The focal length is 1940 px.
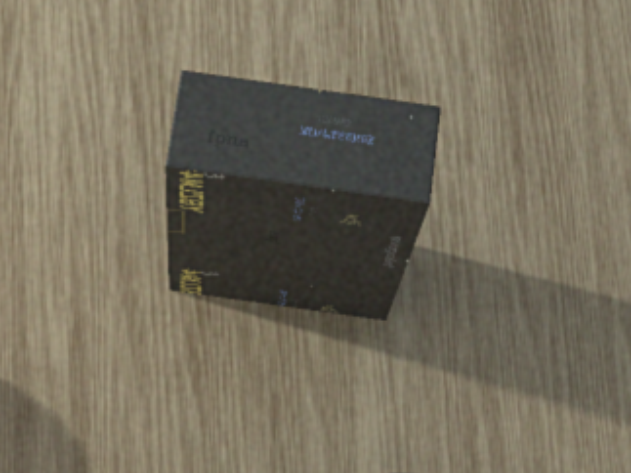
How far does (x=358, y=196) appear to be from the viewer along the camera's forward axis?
27.57 inches

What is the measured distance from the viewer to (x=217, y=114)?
0.702 meters

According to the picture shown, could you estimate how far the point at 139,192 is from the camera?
86.4 cm

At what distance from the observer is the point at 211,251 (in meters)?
0.787

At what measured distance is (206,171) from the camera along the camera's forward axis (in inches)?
27.39

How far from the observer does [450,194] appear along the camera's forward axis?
0.873 metres

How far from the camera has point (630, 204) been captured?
0.877m
